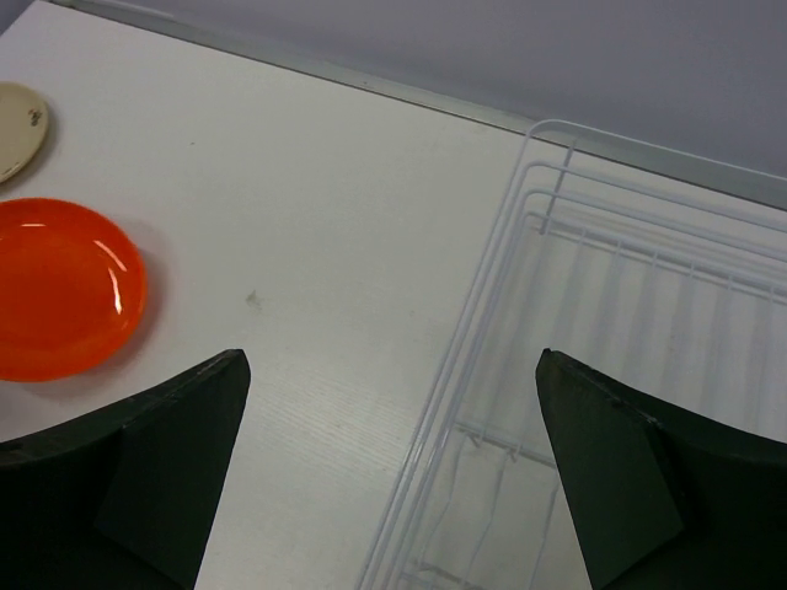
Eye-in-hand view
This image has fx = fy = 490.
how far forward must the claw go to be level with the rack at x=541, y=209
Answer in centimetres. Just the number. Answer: 27
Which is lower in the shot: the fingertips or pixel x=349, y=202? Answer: the fingertips
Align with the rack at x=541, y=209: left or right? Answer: right
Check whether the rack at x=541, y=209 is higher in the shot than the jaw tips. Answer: yes
